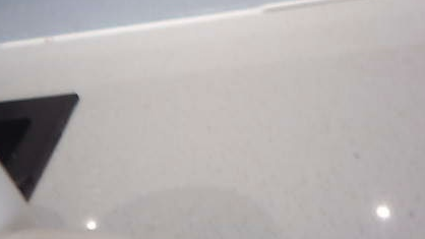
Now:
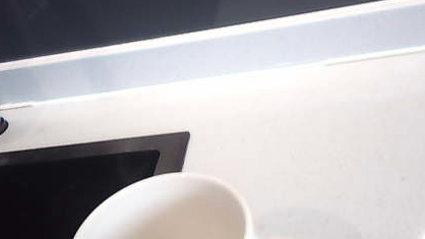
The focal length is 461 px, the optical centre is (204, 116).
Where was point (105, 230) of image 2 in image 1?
out of view
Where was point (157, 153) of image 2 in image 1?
[26, 122]
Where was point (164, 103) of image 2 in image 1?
[55, 59]
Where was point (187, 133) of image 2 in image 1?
[74, 96]
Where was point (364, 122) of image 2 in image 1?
[307, 81]
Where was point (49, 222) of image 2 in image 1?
out of view
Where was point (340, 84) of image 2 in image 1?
[280, 36]
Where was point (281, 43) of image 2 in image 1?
out of view
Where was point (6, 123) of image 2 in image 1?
out of view
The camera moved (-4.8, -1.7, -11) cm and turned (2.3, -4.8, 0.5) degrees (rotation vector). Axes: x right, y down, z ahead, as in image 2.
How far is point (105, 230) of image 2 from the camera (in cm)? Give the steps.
In image 1: out of view, so can't triangulate
Depth by eye ≈ 23.5 cm
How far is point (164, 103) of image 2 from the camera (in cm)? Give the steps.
In image 1: (55, 59)
Lens distortion: small
Without the rotation = (55, 59) rotated by (-2.3, 4.8, -0.5) degrees = (97, 80)
Parallax in x = 97 − 164 = -67 px
Pixels from centre = 97 − 204 = -107 px
Depth = (focal length × move right − pixels from centre × move ahead) / parallax = (461 × (-4.8) − (-107) × (-11)) / (-67) = (-2212.8 − 1177) / (-67) = -3389.8 / (-67) = 50.6 cm
